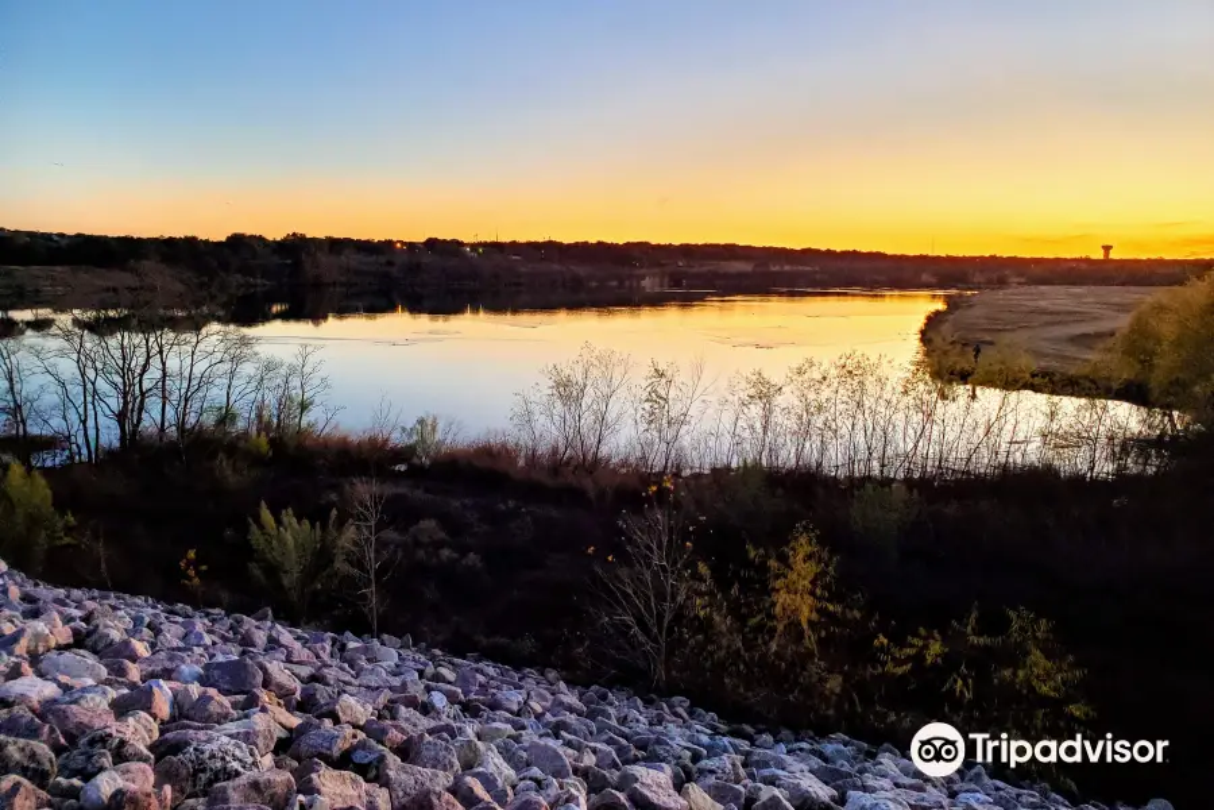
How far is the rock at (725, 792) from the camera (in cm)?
477.3
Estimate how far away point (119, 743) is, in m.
3.30
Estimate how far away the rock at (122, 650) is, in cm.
481.2
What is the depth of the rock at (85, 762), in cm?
318.8
